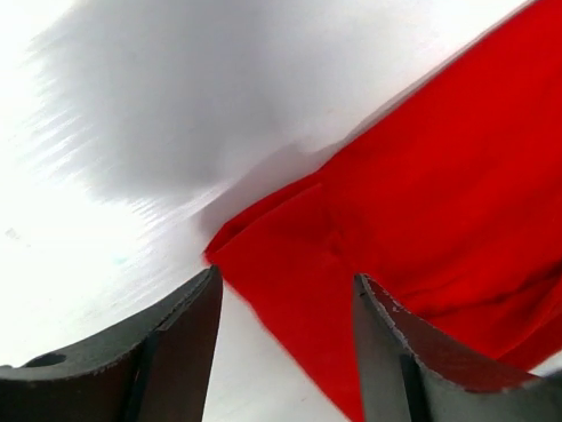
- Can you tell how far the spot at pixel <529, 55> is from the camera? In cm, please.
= 19.4
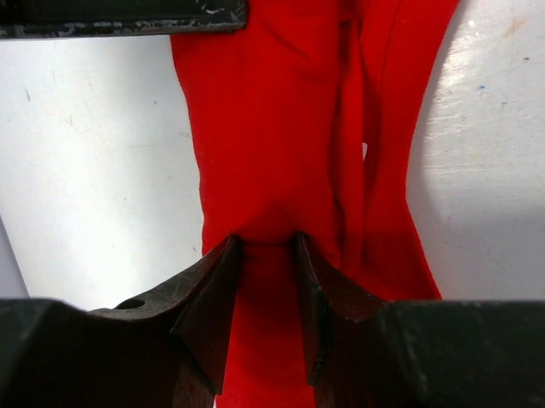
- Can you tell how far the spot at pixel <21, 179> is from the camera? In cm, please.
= 38.4
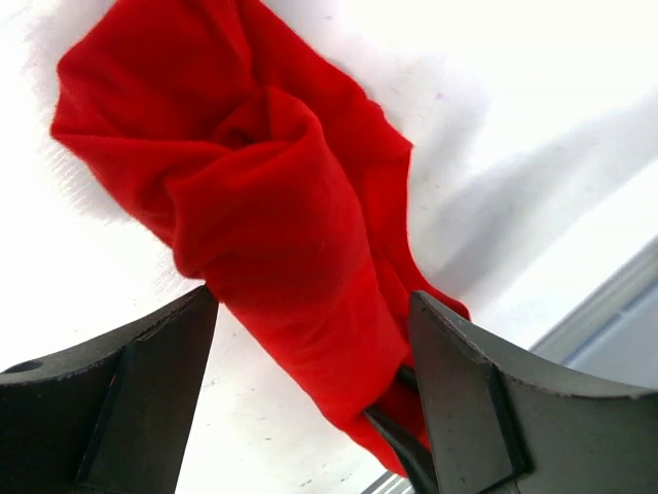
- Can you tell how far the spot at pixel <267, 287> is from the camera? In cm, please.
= 14.1
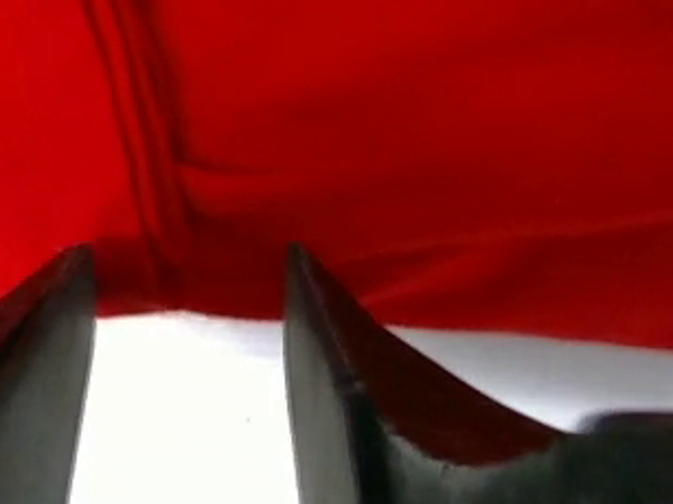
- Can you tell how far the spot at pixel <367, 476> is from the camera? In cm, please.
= 7.5
